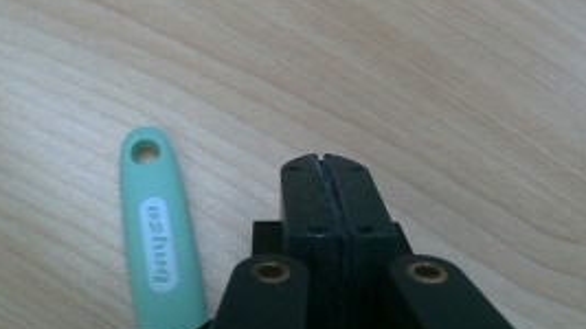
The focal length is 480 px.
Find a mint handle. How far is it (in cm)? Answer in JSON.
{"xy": [159, 240], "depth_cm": 12.0}
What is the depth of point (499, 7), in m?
0.171
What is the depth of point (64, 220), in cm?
12.7
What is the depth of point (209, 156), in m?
0.138
